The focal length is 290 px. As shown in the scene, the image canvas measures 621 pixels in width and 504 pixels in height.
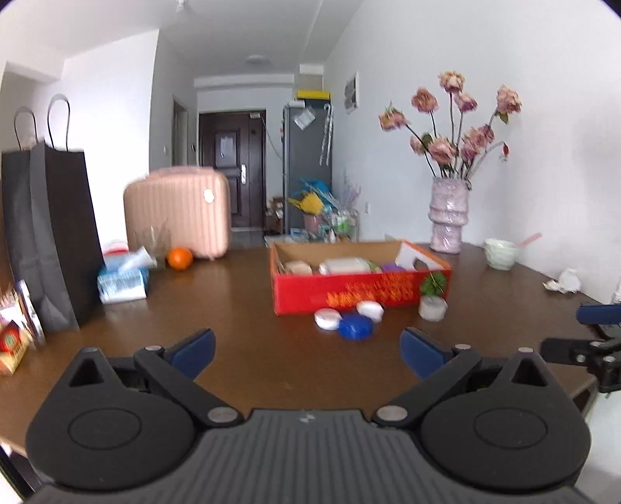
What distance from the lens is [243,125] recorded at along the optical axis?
4506 mm

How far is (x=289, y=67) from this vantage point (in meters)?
3.647

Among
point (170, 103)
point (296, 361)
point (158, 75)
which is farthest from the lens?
point (170, 103)

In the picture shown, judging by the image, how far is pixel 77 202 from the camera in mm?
430

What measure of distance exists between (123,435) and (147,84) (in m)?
3.243

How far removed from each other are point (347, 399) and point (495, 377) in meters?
0.234

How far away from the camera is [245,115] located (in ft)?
14.609

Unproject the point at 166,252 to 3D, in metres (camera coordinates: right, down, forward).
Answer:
(-0.367, -0.018, 0.683)

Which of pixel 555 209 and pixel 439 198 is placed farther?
pixel 439 198

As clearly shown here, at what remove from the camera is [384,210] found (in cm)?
187.9

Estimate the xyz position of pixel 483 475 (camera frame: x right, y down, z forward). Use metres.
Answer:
(0.032, 0.040, 0.035)

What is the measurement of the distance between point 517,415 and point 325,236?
2515mm

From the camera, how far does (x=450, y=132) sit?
1060 mm

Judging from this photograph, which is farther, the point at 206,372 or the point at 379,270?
the point at 379,270

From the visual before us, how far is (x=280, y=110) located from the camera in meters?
4.499

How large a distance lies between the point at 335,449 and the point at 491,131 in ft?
3.069

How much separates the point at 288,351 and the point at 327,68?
12.403 ft

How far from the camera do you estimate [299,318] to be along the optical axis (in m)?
0.459

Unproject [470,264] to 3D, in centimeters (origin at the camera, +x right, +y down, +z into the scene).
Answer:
(46.0, 1.4, 73.6)

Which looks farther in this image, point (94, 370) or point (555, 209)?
point (555, 209)

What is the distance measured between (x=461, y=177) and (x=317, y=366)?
746 millimetres

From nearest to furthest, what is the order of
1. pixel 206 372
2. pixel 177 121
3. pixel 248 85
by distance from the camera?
pixel 206 372
pixel 177 121
pixel 248 85

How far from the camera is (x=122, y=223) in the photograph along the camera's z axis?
8.388ft
